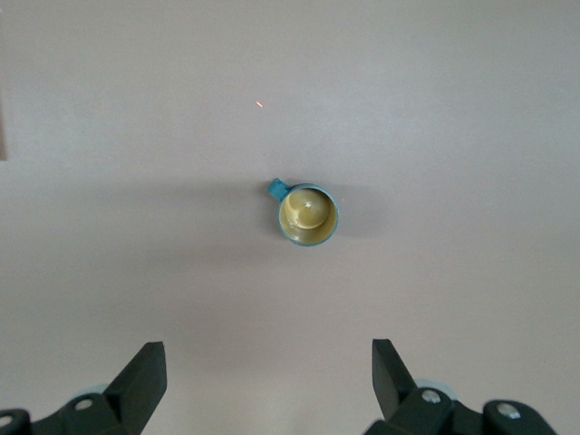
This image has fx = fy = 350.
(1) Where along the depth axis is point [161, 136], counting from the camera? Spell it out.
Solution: fifty-four centimetres
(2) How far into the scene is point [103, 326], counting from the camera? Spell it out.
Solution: sixty centimetres
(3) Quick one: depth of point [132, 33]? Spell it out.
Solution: fifty-one centimetres
